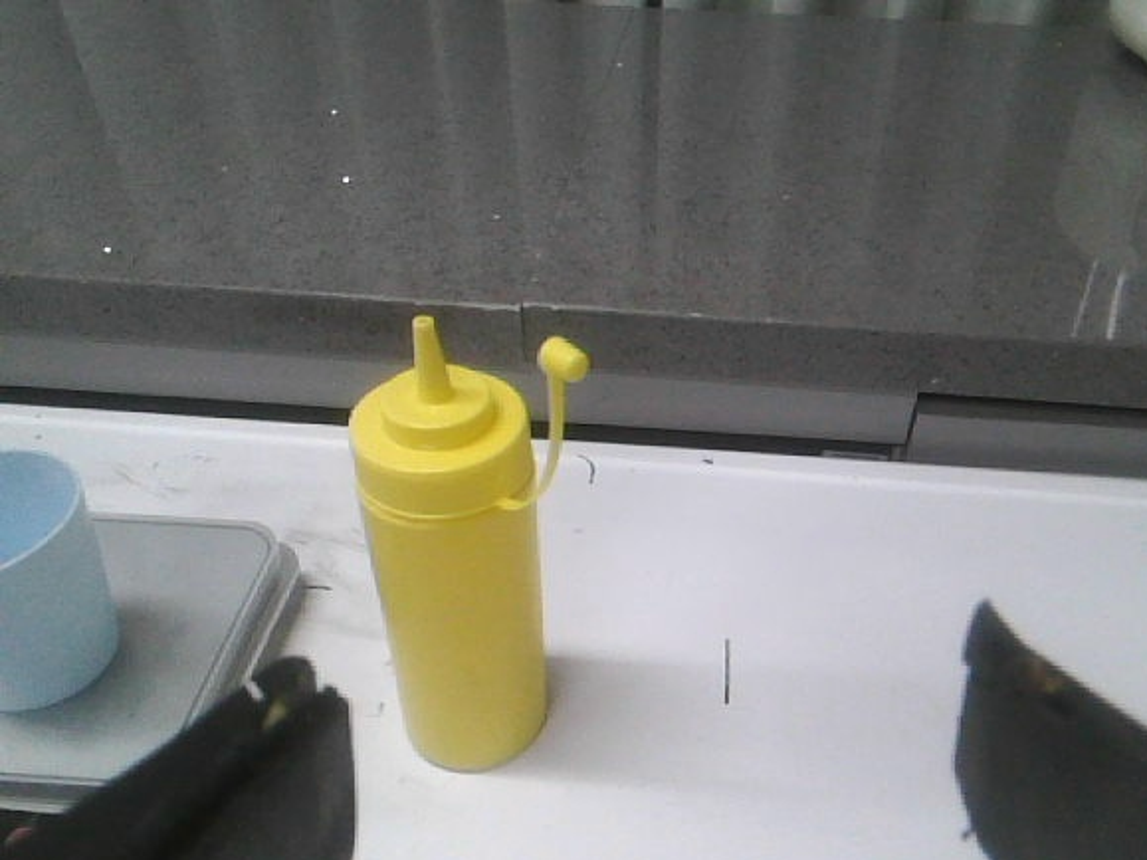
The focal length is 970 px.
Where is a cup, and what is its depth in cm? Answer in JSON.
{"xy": [60, 623], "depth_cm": 35.9}
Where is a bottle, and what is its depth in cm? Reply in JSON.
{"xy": [442, 450], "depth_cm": 31.5}
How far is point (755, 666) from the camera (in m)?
0.457
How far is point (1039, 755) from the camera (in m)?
0.094
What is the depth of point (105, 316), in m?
0.560
